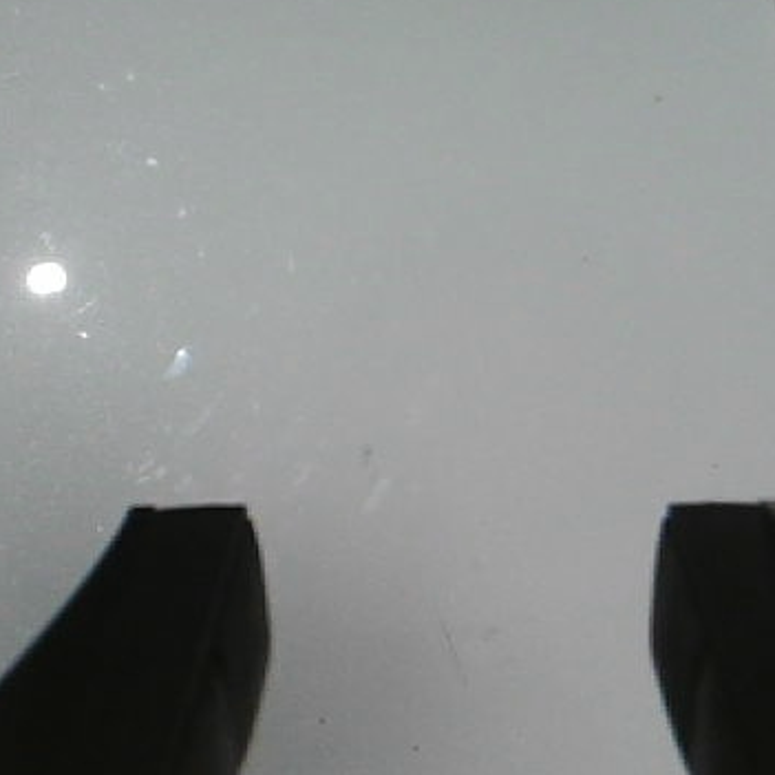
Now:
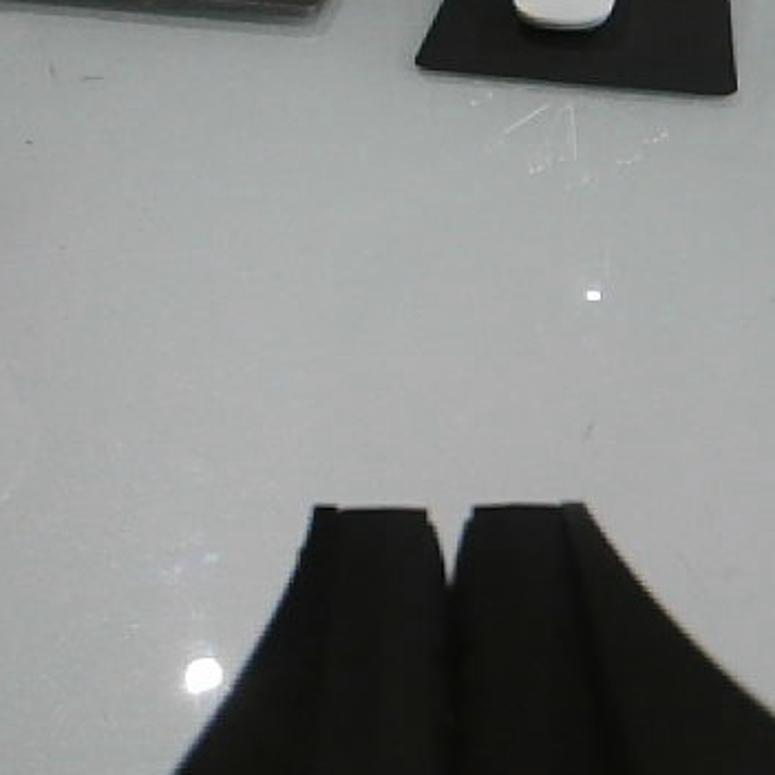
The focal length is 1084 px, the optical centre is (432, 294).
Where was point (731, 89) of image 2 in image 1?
out of view
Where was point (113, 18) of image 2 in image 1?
out of view
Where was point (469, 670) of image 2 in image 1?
on the gripper
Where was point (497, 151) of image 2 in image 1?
[300, 5]
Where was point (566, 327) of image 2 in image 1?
[354, 300]
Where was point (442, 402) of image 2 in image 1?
[207, 414]
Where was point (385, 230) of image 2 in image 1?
[155, 139]
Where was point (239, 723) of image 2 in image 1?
on the gripper
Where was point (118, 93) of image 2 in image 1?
out of view
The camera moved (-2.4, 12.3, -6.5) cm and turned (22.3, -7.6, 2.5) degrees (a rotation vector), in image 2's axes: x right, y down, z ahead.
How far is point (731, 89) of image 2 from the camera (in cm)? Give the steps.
Same point in image 1: out of view, so can't triangulate
Depth by eye ≈ 54.6 cm
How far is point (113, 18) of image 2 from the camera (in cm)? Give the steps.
Same point in image 1: out of view, so can't triangulate
Depth by eye ≈ 60.6 cm
